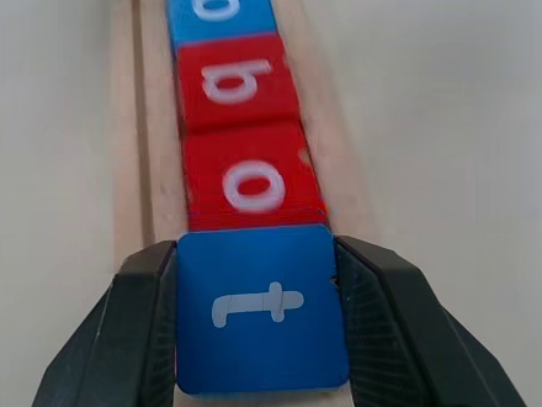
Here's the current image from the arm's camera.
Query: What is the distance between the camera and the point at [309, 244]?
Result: approximately 3.8 inches
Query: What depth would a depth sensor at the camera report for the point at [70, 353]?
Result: approximately 2.5 inches
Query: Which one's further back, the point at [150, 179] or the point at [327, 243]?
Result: the point at [150, 179]
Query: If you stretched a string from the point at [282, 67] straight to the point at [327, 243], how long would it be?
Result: approximately 2.2 inches
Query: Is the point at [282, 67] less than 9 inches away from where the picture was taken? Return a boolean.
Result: true
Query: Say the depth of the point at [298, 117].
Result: approximately 4.9 inches
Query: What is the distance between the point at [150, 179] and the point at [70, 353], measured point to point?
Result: approximately 2.9 inches
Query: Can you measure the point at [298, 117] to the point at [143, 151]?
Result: approximately 1.8 inches
